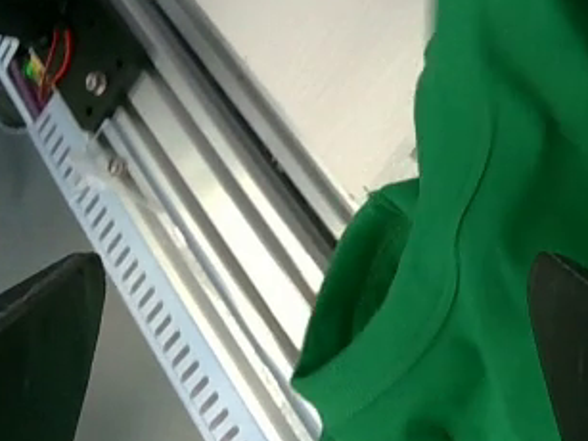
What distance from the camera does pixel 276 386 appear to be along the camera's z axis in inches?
16.04

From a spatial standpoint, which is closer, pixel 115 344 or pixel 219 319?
pixel 219 319

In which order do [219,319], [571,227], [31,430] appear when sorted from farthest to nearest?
[219,319] > [571,227] > [31,430]

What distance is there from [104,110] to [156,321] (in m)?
0.14

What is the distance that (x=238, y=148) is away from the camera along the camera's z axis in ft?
1.40

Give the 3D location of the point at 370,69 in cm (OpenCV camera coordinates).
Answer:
(3.8, -7.5, 36.9)

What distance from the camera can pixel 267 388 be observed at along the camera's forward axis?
41.2cm

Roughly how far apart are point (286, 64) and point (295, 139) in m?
0.04

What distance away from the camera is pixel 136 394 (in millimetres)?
476

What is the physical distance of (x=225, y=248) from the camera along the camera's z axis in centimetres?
43.0

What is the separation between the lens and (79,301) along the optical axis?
0.449 ft

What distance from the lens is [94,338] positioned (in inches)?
5.89

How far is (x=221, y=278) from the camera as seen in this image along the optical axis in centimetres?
42.9

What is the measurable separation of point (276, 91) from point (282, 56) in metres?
0.02

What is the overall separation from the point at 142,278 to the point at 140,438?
0.10 meters

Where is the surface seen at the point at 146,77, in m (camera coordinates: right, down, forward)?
(-0.091, -0.089, 0.465)

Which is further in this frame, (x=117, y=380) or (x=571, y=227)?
(x=117, y=380)

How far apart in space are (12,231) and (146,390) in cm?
17.1

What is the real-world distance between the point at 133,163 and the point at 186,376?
0.13 metres

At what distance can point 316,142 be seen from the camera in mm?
388

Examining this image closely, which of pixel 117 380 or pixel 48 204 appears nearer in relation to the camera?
pixel 117 380

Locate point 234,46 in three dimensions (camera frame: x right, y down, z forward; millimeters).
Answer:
(-33, -98, 421)

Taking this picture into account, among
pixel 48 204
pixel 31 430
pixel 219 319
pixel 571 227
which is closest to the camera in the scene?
pixel 31 430
